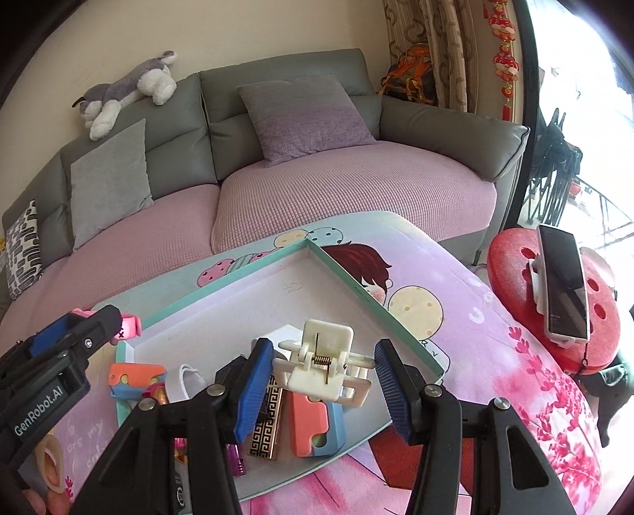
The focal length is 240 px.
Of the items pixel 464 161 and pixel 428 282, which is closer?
pixel 428 282

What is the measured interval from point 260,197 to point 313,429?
0.480 metres

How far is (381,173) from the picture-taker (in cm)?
54.5

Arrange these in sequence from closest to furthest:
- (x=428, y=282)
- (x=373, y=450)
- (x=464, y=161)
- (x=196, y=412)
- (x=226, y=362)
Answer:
(x=196, y=412), (x=373, y=450), (x=226, y=362), (x=428, y=282), (x=464, y=161)

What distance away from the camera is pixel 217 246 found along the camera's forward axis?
0.460m

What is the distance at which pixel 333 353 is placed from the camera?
10.6cm

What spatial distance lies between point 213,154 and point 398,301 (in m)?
0.891

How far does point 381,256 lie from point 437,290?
86 mm

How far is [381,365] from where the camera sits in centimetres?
10.3

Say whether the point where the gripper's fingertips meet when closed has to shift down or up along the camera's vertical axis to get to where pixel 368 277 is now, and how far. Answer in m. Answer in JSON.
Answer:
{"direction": "up", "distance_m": 0.039}

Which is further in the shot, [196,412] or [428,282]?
[428,282]

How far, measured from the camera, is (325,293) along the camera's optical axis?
27.8cm

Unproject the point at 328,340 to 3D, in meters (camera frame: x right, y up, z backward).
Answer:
(0.003, -0.027, -0.107)

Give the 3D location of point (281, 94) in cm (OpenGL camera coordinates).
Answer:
(-13.8, 64.7, -66.5)

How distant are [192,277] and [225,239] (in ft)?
0.472

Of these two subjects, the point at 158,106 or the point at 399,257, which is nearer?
the point at 399,257

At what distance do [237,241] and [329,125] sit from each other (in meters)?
0.552

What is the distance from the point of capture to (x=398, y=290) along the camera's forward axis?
0.857 ft

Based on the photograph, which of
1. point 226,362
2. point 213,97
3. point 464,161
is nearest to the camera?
point 226,362

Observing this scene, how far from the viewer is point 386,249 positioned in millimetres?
316

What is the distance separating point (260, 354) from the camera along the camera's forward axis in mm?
99

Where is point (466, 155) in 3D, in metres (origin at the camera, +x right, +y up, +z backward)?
(0.454, 0.388, -0.592)

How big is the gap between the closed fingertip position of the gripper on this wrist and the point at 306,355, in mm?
24

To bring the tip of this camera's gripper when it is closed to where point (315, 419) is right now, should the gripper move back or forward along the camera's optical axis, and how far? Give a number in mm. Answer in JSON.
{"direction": "forward", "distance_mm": 32}

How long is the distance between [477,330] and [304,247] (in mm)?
229

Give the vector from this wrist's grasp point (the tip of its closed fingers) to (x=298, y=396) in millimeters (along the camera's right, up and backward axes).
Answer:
(-19, -55, -47)

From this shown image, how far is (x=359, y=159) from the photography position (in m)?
0.638
